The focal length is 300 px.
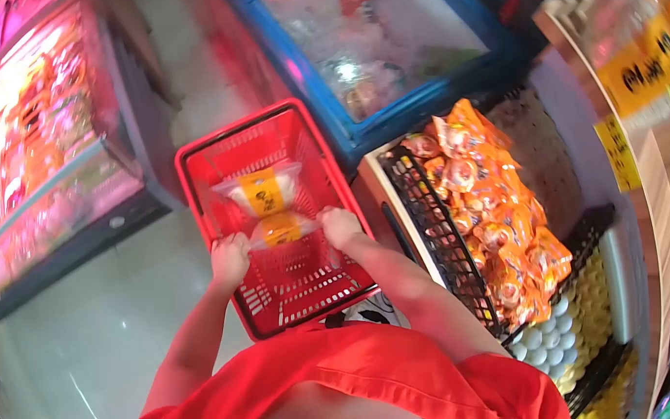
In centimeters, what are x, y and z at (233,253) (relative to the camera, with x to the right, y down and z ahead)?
(-18.6, 8.3, 53.0)

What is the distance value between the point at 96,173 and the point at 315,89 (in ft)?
2.06

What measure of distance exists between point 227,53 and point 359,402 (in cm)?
160.0

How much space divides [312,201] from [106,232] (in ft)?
1.98

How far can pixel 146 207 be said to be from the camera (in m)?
0.67

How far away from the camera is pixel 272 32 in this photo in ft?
2.23

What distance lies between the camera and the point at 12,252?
0.51m

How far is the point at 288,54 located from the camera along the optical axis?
0.68 m

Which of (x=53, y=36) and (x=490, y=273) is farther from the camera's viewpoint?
(x=53, y=36)

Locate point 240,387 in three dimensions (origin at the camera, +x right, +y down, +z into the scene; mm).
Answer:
(-76, 158, 219)

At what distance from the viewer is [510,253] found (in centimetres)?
40.7

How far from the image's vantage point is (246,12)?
0.69 m

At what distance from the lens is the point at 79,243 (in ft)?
2.06

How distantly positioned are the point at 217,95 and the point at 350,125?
0.98 metres

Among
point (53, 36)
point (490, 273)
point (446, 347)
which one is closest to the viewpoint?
point (446, 347)

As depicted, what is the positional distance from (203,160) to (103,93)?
43.1cm

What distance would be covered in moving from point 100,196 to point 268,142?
1.744ft

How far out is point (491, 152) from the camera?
44.4 centimetres

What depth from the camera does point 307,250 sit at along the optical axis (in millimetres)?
831

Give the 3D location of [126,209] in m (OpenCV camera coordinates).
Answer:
(-0.529, 0.002, 0.634)

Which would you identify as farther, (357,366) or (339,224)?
(339,224)

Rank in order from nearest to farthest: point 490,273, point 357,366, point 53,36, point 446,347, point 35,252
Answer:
point 357,366, point 446,347, point 490,273, point 35,252, point 53,36
